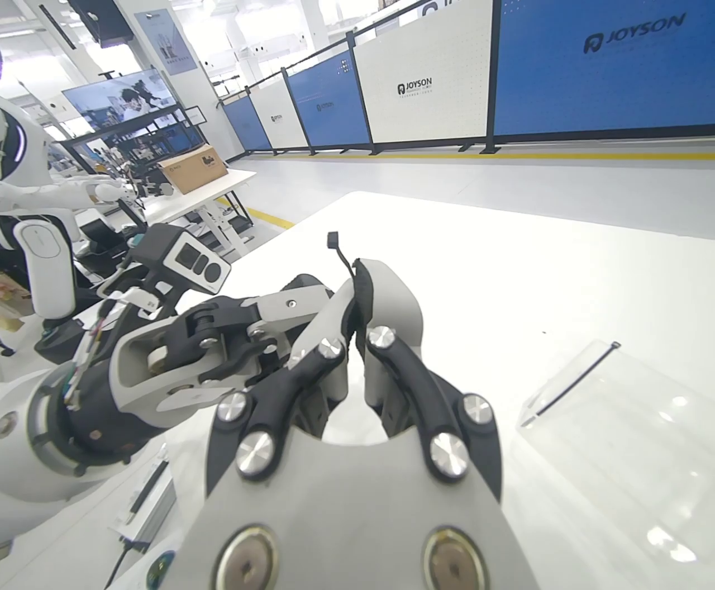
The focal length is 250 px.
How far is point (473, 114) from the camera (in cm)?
201.8
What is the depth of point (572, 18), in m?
1.380
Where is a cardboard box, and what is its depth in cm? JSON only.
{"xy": [190, 171], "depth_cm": 140.4}
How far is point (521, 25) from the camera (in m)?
1.532
